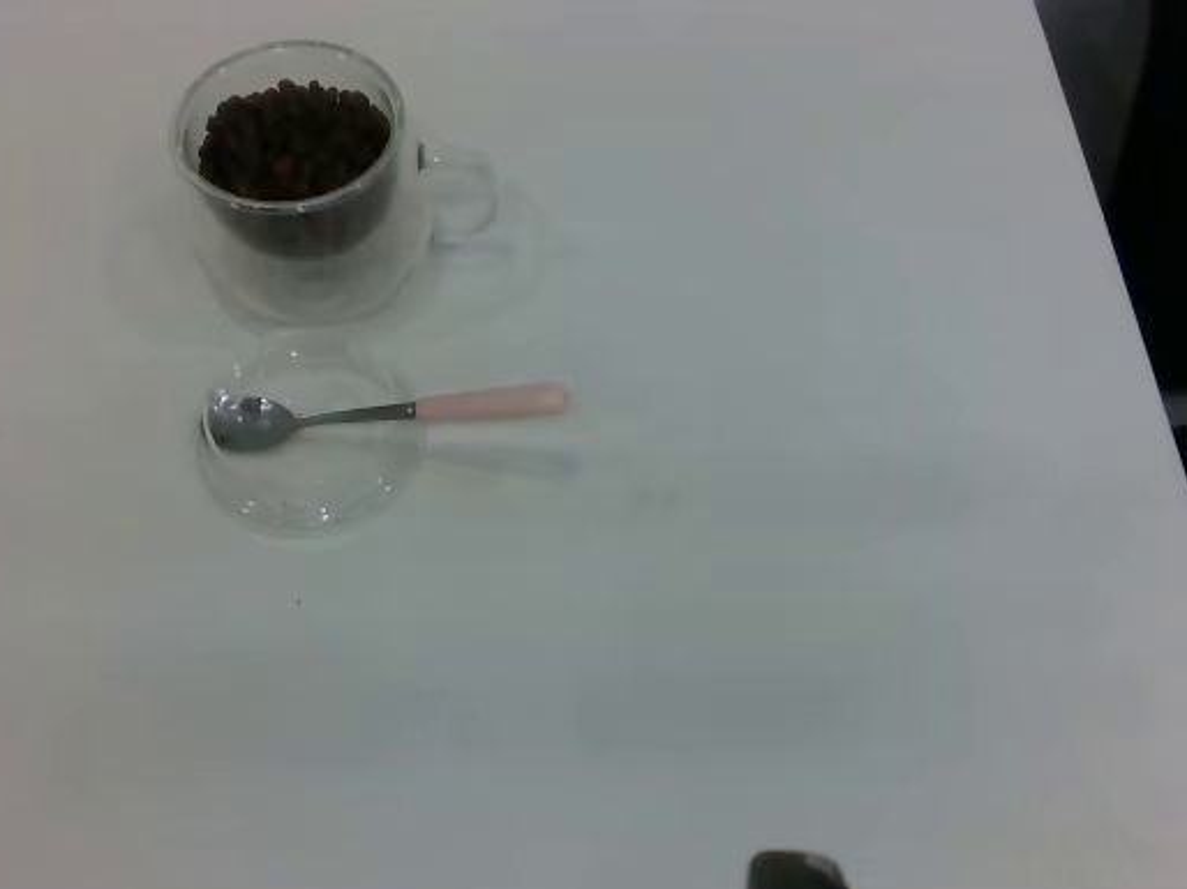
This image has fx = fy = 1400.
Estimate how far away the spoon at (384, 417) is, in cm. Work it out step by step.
True span ≈ 14.0 cm
Edges: (206, 424), (562, 411)
Span in pixels = √((562 − 206)² + (424 − 411)²) = 356 px
Distance from the camera = focal length × true span ÷ span in pixels = 1400 × 14.0 ÷ 356 = 55.1 cm
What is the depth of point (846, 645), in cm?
50.7
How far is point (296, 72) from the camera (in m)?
0.555
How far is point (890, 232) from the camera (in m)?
0.599
